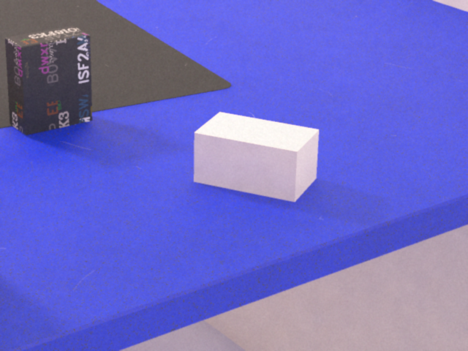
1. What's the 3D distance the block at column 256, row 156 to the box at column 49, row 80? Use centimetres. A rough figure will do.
22 cm
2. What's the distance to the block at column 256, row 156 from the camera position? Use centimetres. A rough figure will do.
96 cm
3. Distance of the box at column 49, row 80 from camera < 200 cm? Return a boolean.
True
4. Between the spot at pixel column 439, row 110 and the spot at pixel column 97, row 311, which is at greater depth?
The spot at pixel column 439, row 110
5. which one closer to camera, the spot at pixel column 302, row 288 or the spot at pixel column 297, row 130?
The spot at pixel column 297, row 130
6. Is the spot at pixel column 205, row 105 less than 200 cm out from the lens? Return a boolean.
True
